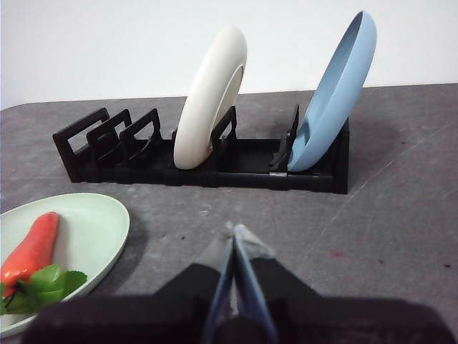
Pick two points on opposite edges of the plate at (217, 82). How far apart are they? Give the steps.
Actual size ≈ 17.9 cm
Edge pixels: (184, 168), (238, 29)
Size in pixels = sqrt((238 - 184)^2 + (168 - 29)^2) = 149 px
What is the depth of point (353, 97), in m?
0.30
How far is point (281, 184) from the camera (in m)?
0.41
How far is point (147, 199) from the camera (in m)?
0.43
